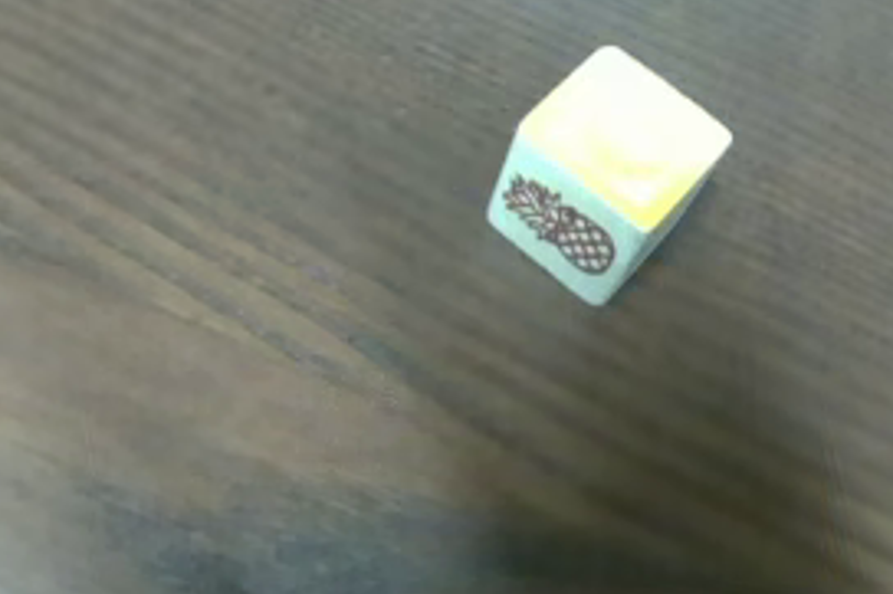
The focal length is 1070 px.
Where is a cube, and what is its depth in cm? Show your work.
Pixel: (615, 152)
Endpoints: (532, 255), (669, 83)
Size in pixels = sqrt((669 - 532)**2 + (255 - 83)**2) = 220 px
Actual size ~ 4.0 cm
Depth = focal length * actual size / size in pixels = 1070 * 4.0 / 220 = 19.5 cm
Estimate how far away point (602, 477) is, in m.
0.191
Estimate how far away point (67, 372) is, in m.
0.186
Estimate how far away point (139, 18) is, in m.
0.221
